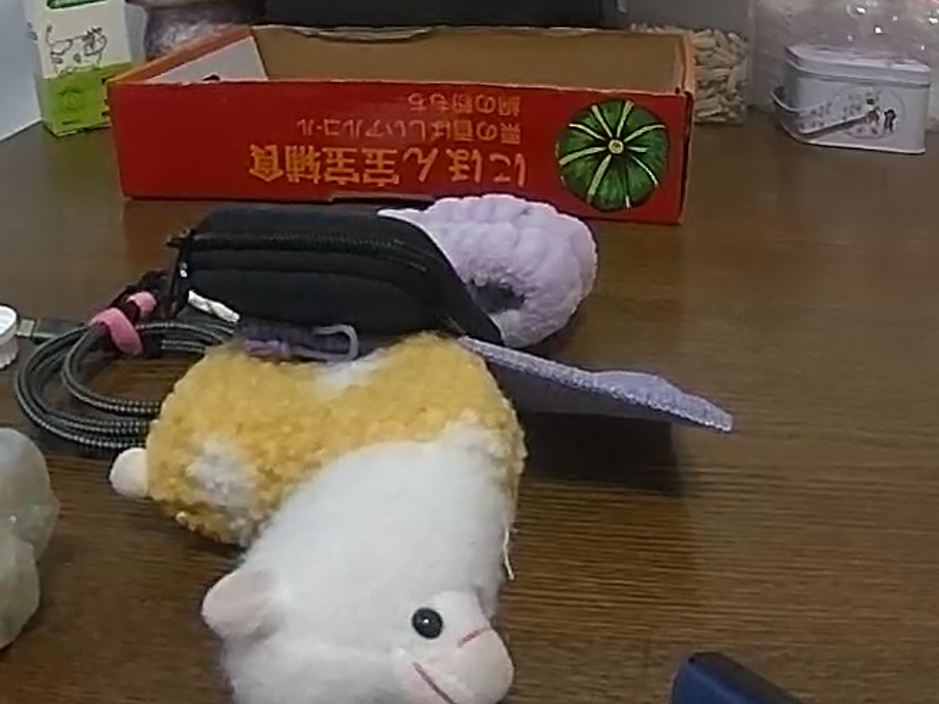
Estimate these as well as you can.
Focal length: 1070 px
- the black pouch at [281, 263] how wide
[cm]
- approx. 3.0 centimetres
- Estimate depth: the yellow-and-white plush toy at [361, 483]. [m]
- approx. 0.238 metres
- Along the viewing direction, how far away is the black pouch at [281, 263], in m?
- approx. 0.266 metres
